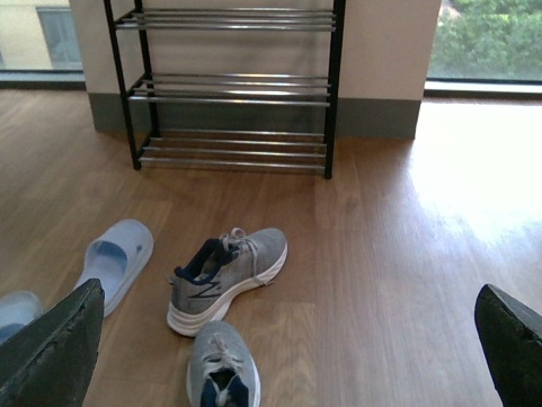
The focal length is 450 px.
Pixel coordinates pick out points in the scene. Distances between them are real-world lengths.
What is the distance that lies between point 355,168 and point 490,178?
1.095 feet

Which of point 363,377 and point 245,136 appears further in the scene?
point 245,136

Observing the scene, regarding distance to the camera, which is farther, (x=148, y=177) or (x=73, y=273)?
(x=148, y=177)

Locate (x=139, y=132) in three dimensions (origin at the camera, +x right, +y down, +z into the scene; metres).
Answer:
(-0.407, -0.219, 1.365)

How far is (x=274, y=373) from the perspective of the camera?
681 mm

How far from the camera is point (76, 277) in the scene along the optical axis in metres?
0.824

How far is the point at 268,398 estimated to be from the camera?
64.9 cm

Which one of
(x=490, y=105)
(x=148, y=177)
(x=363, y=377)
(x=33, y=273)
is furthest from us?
(x=490, y=105)

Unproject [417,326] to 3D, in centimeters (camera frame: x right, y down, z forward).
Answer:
(24.1, 20.2, 75.0)

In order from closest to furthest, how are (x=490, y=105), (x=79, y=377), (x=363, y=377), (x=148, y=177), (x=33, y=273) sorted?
(x=79, y=377)
(x=363, y=377)
(x=33, y=273)
(x=148, y=177)
(x=490, y=105)

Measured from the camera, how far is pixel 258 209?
1.020 meters

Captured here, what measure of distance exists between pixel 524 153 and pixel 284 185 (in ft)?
2.244

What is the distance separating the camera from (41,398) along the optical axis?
7.3 cm

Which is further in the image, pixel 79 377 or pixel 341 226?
pixel 341 226

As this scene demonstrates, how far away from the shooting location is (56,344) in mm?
77

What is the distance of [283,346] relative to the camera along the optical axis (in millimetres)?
716

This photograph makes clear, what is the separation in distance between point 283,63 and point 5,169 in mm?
799

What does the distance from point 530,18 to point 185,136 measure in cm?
122.7

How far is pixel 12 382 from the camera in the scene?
66 millimetres

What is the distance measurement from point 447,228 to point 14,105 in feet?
4.836

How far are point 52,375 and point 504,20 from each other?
1.802 m

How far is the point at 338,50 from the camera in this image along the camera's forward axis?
1.036 meters

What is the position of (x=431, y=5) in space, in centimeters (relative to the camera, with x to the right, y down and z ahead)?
(39.9, -49.5, 111.8)
